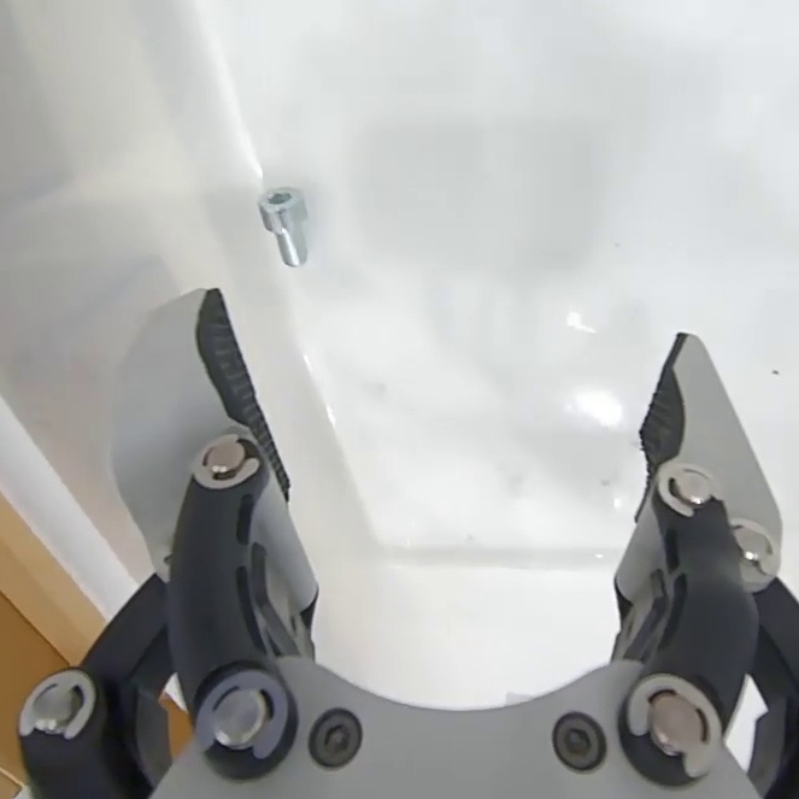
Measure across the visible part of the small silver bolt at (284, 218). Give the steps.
Physical size ≈ 2.3 cm
Endpoints: (278, 188), (295, 267)
Size in pixels = √((295 − 278)² + (267 − 188)²) = 81 px
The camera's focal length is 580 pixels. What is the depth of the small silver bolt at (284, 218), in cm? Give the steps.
Depth = focal length × physical size ÷ size in pixels = 580 × 2.3 ÷ 81 = 16.5 cm
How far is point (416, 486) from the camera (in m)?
0.225
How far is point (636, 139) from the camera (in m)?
0.143
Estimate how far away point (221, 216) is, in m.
0.173
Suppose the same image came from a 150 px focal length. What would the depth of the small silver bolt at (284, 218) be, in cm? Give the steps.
Depth = focal length × physical size ÷ size in pixels = 150 × 2.3 ÷ 81 = 4.3 cm
